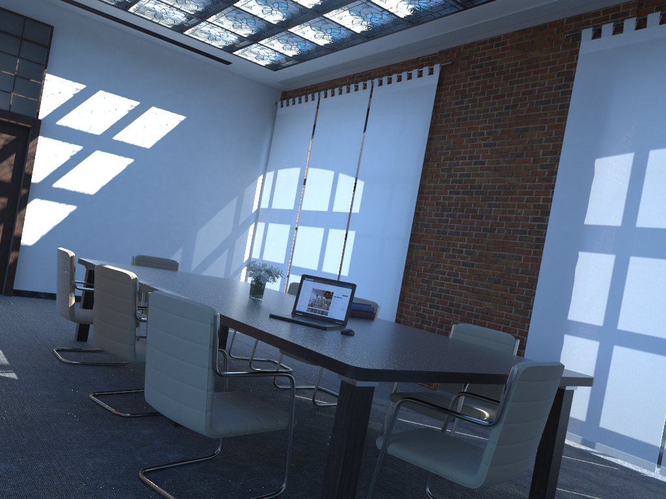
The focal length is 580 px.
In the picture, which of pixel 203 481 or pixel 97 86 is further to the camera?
pixel 97 86

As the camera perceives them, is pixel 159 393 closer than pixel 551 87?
Yes

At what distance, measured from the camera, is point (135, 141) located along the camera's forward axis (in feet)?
28.4

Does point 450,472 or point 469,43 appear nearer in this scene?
point 450,472

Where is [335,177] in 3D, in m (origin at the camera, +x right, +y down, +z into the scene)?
(0.03, -1.38, 8.30)

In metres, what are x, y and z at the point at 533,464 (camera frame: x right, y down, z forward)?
(1.47, 1.41, 4.22)

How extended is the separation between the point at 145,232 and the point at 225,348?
3.14m

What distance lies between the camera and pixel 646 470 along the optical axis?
4618mm

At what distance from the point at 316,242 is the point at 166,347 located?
5929 millimetres

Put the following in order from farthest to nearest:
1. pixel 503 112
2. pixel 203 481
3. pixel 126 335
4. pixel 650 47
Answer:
pixel 503 112 > pixel 650 47 > pixel 126 335 > pixel 203 481

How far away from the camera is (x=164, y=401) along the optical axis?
2632 mm

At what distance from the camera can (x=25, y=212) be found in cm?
782

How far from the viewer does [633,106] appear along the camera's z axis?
4.97 m

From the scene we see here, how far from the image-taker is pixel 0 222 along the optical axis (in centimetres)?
778

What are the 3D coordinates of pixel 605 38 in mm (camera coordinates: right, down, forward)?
(2491, -2143, 5261)

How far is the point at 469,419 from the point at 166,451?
1719 millimetres

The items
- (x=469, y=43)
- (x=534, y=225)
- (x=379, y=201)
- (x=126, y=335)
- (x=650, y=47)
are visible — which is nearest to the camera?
(x=126, y=335)

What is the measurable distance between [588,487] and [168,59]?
8019 millimetres

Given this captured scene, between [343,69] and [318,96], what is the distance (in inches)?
31.2

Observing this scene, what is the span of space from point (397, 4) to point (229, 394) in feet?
15.6

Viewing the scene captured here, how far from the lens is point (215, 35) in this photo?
312 inches

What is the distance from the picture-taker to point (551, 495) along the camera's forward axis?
3282 mm

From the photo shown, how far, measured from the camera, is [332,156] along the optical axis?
27.7ft
